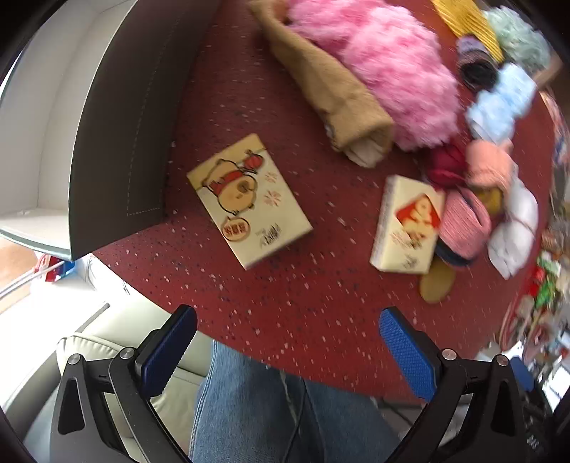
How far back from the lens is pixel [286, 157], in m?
0.180 metres
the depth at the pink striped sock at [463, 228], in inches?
5.7 inches
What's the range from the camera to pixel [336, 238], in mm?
201 millimetres
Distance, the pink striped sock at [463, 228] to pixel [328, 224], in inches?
5.0 inches
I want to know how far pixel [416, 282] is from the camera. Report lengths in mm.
222 millimetres
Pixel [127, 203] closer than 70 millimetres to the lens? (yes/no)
no
